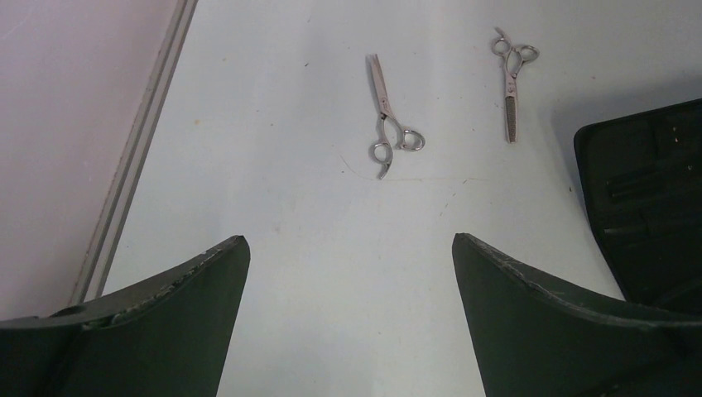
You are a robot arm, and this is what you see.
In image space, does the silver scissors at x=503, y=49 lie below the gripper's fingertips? No
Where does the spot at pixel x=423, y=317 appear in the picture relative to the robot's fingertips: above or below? Below
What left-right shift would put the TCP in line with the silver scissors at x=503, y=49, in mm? Right 191 millimeters
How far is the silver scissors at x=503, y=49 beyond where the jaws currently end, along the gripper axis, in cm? 34.8 centimeters
